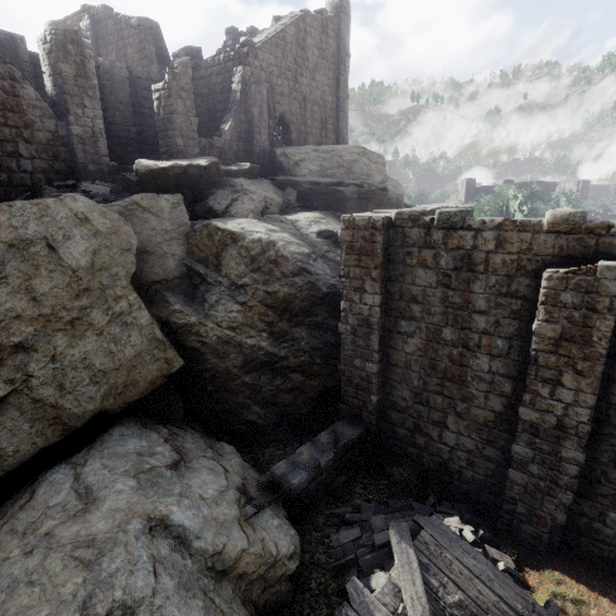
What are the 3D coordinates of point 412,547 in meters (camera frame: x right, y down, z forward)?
(1.95, 4.47, 7.29)

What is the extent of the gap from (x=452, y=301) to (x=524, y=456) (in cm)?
389

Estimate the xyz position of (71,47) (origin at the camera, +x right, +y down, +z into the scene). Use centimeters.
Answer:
(-845, -928, 1512)

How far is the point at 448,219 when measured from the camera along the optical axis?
9.32m

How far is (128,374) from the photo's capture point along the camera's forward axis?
36.2ft

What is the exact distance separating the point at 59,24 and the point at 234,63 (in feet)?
60.0

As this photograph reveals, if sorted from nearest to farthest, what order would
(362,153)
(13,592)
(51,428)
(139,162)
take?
(13,592) < (51,428) < (139,162) < (362,153)

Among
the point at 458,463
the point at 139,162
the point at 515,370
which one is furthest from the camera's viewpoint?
the point at 139,162

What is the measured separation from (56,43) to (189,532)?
54.4 feet

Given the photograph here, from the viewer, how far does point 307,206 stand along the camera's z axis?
69.5 feet

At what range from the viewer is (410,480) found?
1132 cm

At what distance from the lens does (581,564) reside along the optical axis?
8768 mm

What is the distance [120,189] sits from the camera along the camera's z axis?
15446 mm

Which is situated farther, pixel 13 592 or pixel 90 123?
pixel 90 123

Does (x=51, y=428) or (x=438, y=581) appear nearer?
(x=438, y=581)

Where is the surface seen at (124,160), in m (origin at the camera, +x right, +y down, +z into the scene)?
(-9.85, -7.85, 22.34)

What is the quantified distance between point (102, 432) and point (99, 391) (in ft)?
3.64

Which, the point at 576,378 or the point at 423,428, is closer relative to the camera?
the point at 576,378

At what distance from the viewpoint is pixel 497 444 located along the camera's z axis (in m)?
9.71

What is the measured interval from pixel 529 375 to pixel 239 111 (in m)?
20.2

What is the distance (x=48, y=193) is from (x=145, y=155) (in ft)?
35.6

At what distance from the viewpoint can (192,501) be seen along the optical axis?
820cm

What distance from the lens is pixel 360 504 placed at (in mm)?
10075
